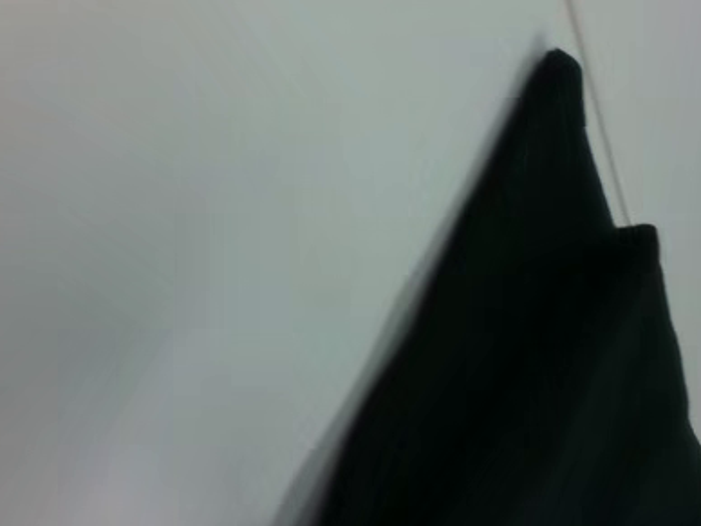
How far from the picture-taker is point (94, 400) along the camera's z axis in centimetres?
16.8

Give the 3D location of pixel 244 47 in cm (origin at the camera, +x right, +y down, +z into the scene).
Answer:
(-2.0, -4.0, 20.5)

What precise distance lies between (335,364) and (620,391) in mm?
108

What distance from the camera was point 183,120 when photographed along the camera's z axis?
0.621 feet

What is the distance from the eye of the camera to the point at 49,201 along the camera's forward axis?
0.162 metres

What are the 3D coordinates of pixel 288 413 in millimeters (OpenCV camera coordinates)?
(-12, 29, 211)

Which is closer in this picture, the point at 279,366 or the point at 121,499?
the point at 121,499

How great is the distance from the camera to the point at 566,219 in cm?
30.7

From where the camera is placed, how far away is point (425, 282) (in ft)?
0.848

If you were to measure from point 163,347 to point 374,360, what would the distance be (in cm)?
6.8

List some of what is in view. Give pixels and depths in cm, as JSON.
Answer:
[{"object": "black shirt", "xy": [524, 483], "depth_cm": 24.2}]

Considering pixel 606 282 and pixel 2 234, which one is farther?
pixel 606 282

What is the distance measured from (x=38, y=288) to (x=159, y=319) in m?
0.027

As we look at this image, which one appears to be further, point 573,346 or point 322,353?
point 573,346

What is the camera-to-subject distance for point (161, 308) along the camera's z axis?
0.597 ft

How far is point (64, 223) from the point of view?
0.164m

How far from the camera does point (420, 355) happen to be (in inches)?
9.68

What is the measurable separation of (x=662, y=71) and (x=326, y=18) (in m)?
0.222
